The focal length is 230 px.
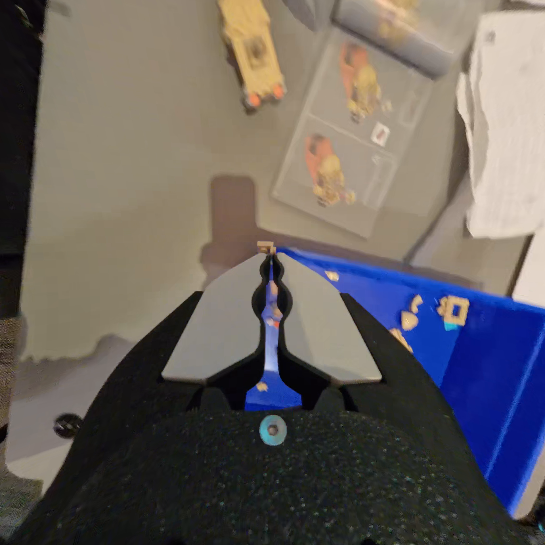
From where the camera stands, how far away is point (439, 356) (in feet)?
0.996

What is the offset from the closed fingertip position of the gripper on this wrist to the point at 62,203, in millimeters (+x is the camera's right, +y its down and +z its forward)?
(-216, -62, 91)

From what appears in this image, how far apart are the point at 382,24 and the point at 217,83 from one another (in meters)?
0.165

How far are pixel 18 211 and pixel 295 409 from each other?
369 mm

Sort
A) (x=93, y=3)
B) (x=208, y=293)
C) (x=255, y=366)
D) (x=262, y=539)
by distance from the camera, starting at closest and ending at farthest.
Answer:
1. (x=262, y=539)
2. (x=255, y=366)
3. (x=208, y=293)
4. (x=93, y=3)

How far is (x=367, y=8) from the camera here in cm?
20.8

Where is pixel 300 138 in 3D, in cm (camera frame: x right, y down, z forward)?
(3.0, -14.4, 24.6)

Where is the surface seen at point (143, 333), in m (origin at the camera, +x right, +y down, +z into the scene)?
(-0.149, 0.071, 0.264)

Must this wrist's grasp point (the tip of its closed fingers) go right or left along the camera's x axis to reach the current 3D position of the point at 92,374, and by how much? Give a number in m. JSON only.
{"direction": "left", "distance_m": 0.208}

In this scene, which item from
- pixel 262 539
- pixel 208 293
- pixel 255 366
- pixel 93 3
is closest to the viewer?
pixel 262 539

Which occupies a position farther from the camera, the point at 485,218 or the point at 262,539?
the point at 485,218

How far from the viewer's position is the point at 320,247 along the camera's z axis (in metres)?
0.269

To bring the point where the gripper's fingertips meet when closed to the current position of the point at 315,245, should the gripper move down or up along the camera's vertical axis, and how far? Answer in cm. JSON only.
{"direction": "up", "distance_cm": 2.2}

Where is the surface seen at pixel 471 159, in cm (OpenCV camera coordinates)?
(21.5, -12.3, 24.7)

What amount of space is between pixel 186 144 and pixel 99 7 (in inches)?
5.41

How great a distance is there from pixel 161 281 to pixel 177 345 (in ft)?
0.682

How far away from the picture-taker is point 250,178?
0.820 feet

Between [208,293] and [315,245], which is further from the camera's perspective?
[315,245]

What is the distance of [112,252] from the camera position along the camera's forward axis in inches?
9.73

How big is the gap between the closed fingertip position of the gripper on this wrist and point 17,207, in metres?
0.265

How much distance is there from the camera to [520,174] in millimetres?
243

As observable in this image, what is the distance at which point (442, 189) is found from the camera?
0.272 meters

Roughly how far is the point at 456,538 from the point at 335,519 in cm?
1.9

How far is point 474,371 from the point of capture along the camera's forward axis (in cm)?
27.5

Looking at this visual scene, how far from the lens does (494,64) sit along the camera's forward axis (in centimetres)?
24.0

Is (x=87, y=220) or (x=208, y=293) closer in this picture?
(x=208, y=293)

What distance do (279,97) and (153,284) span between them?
23.2cm
